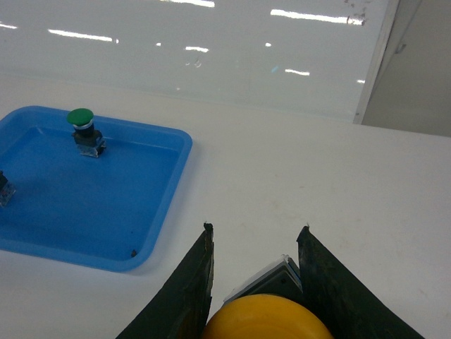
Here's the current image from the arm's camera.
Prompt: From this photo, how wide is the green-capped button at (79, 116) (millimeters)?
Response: 36 mm

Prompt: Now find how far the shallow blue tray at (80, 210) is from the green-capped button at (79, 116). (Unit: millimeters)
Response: 139 mm

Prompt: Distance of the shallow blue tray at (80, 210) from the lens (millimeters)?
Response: 403 mm

